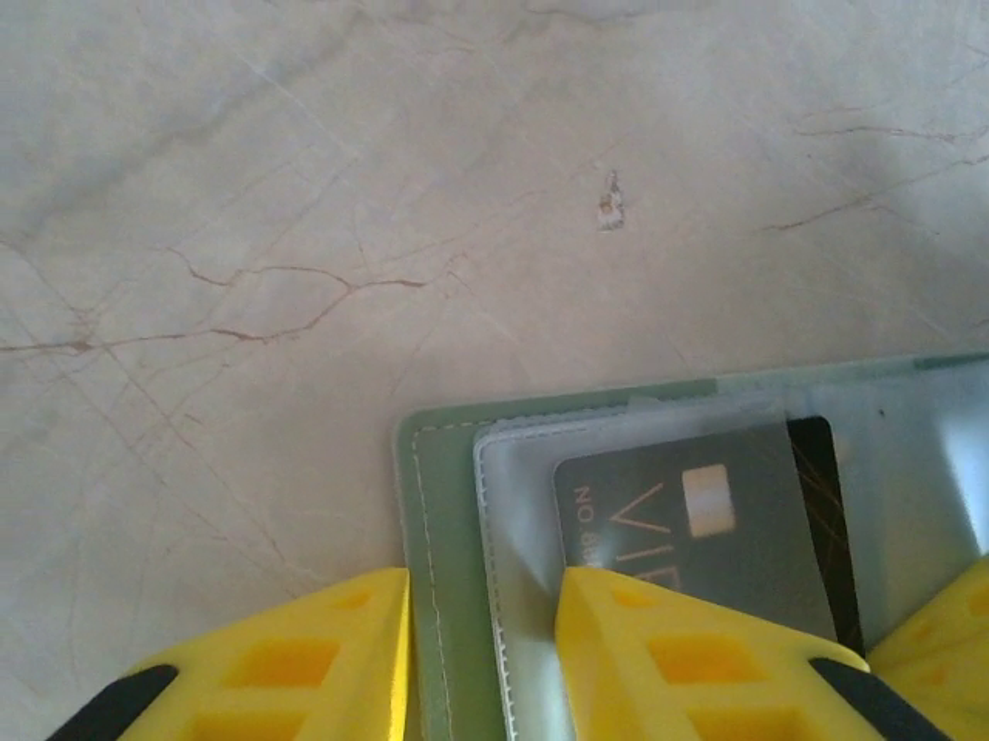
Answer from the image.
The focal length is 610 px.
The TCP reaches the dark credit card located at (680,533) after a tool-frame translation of 3.3 centimeters to the right, 0.2 centimeters up and 1.3 centimeters forward.
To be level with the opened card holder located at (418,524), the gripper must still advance 0.9 centimeters.
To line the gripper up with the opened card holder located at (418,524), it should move 1.2 centimeters to the left and 0.7 centimeters up.
